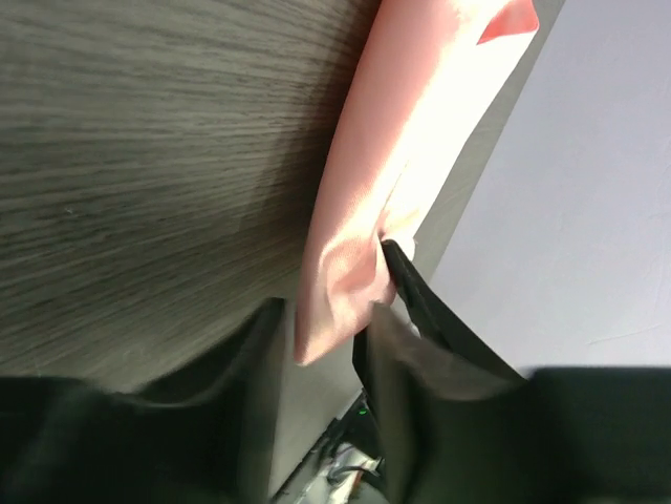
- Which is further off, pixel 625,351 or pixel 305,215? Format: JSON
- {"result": "pixel 625,351"}
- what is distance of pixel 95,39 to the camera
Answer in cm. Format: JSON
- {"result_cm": 6.9}
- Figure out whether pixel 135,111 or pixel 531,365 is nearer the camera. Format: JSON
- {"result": "pixel 135,111"}
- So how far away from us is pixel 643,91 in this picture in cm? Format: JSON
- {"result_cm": 61.5}
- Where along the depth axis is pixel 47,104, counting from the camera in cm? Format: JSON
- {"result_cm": 6.7}
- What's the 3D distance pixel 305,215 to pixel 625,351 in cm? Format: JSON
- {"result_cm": 75.9}
